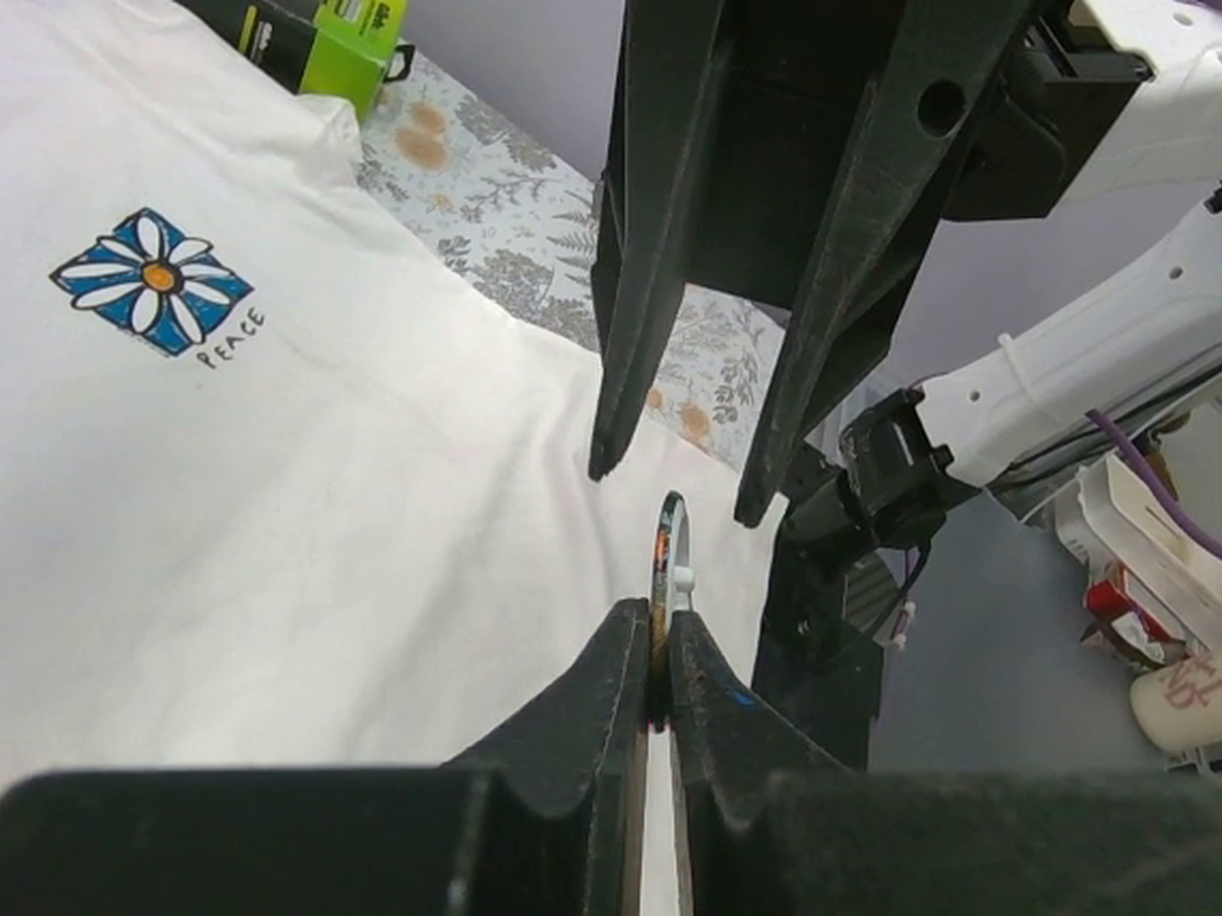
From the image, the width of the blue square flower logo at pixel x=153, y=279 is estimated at 7.4 cm.
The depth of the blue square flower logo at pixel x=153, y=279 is 43.4 cm.
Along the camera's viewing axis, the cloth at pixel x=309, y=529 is 41.6 cm out.
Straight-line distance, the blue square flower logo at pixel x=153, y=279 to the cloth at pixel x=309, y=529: 16.0 cm.
